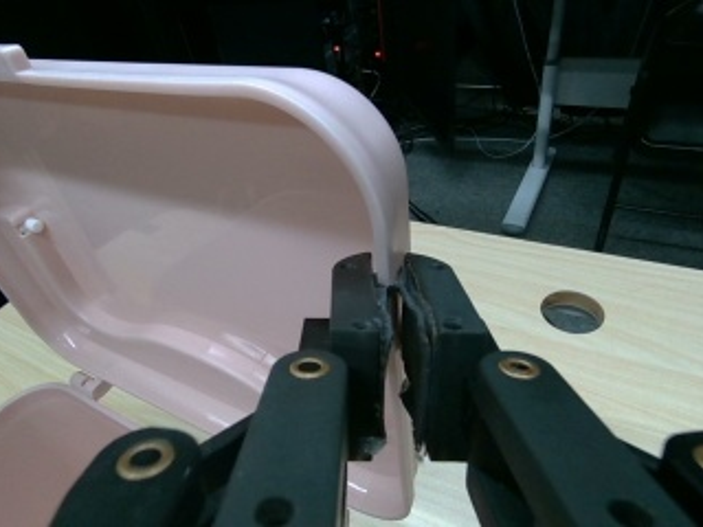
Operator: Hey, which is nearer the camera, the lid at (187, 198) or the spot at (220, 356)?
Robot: The lid at (187, 198)
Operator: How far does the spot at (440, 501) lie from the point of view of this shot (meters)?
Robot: 0.303 meters
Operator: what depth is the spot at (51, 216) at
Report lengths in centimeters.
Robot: 20.9 centimeters
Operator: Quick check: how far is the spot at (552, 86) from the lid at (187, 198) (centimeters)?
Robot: 156.1 centimeters
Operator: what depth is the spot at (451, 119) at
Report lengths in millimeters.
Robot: 1564 millimeters
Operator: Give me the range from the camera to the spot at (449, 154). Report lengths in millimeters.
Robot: 1892 millimeters
